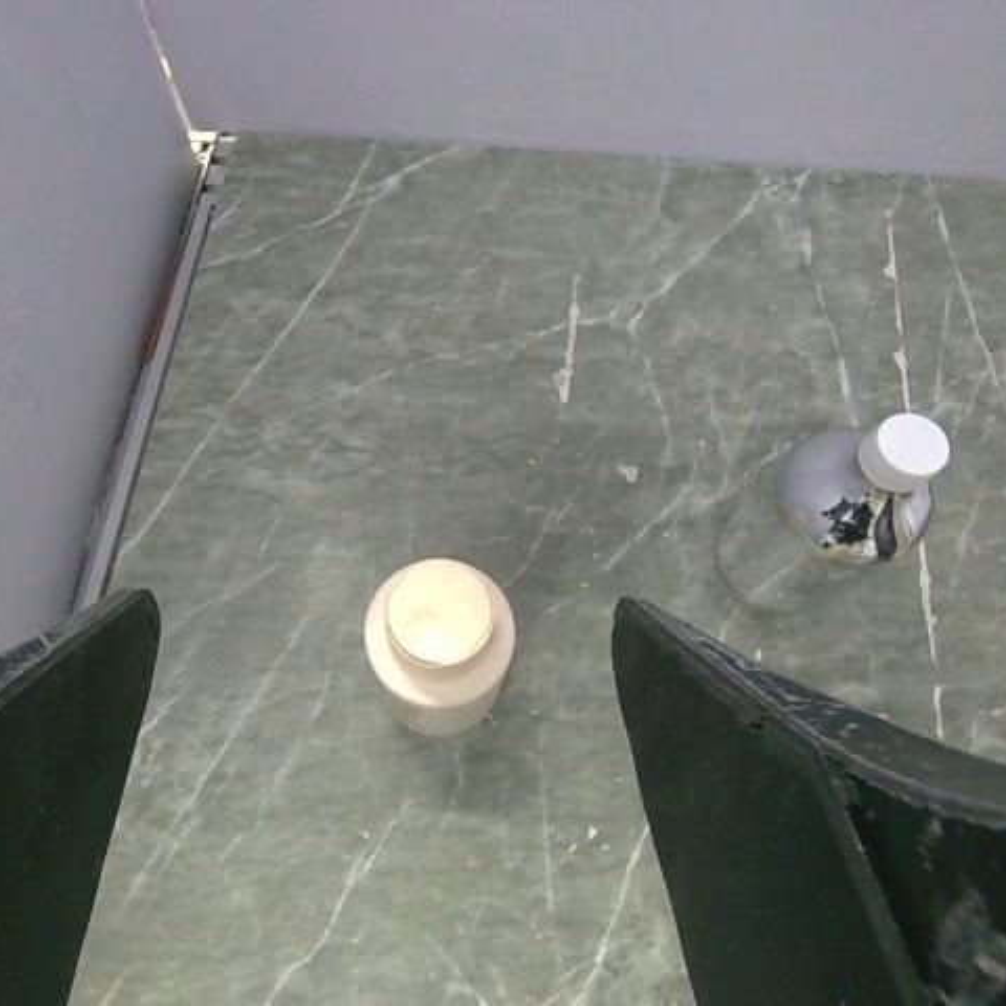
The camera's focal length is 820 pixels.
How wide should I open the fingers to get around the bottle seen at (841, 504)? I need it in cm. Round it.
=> Around 7 centimeters.
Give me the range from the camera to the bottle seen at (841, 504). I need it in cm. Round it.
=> Around 39 centimeters.
